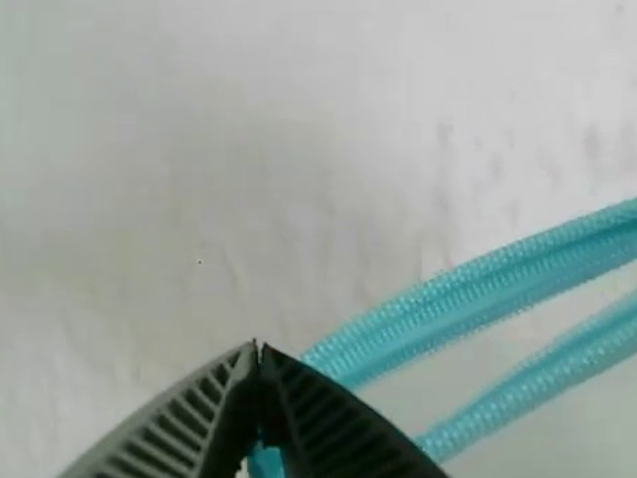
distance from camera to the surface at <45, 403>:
289 millimeters
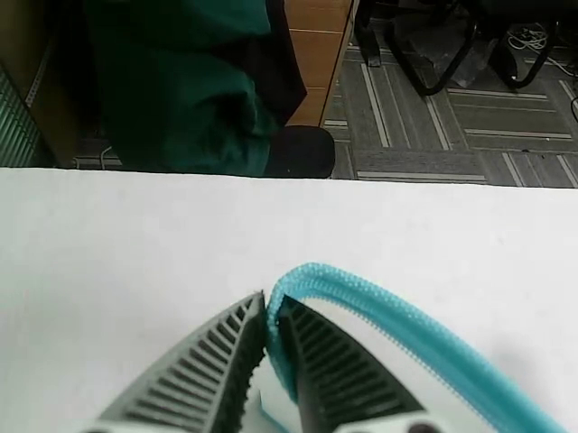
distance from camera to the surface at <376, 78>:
1669 millimeters
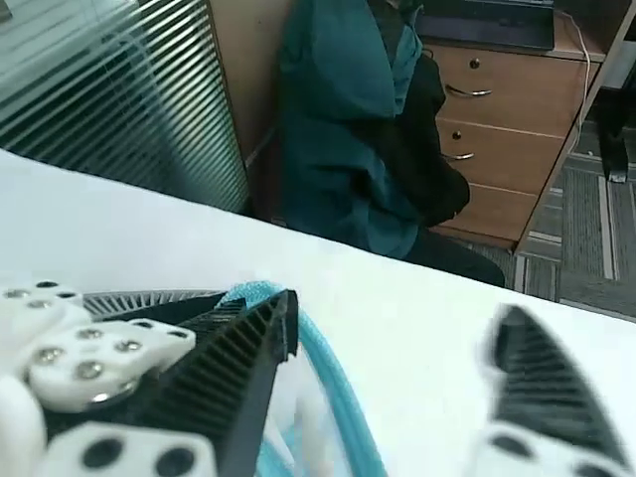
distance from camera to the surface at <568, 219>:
1636 millimeters
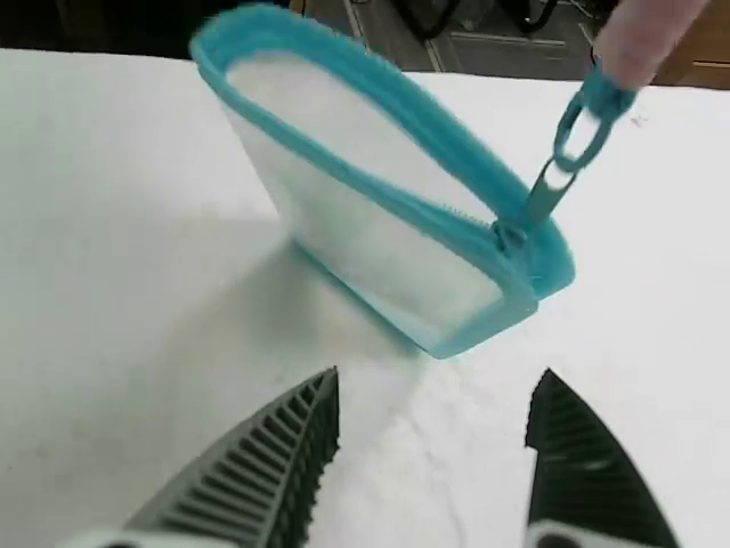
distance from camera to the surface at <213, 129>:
358 millimeters
